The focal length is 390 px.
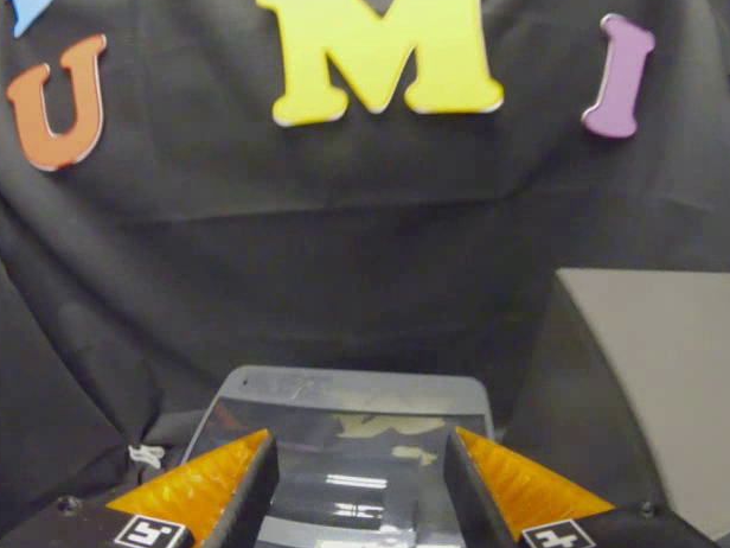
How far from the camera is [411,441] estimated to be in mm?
439

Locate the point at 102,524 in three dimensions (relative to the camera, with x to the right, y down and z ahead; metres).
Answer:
(-0.066, 0.069, 0.058)

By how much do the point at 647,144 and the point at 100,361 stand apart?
1.47 metres

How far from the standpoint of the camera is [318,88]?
0.53m

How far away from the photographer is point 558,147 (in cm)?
60.0

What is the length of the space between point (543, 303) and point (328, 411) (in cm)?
55.7

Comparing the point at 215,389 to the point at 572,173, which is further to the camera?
the point at 215,389

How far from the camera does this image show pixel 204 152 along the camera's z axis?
0.61 metres

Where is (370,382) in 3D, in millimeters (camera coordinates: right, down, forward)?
(7, 169, 510)

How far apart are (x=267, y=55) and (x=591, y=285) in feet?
1.88

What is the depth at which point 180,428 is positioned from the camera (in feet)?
3.55

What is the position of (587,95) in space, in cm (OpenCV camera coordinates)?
(38.4, -36.7, 53.2)

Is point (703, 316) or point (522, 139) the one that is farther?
point (522, 139)

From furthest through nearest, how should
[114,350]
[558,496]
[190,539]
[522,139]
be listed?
1. [114,350]
2. [522,139]
3. [558,496]
4. [190,539]

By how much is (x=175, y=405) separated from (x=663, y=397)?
4.018ft

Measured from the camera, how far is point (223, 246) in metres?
0.72

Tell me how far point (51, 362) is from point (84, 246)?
1.278 ft

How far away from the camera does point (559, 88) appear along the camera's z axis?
1.731 ft

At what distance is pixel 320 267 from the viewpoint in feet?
2.44

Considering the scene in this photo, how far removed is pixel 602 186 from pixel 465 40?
41.0cm

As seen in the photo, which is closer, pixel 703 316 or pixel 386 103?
pixel 703 316

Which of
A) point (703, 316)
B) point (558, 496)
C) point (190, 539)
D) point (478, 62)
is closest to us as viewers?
point (190, 539)

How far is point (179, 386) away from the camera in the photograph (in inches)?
39.16
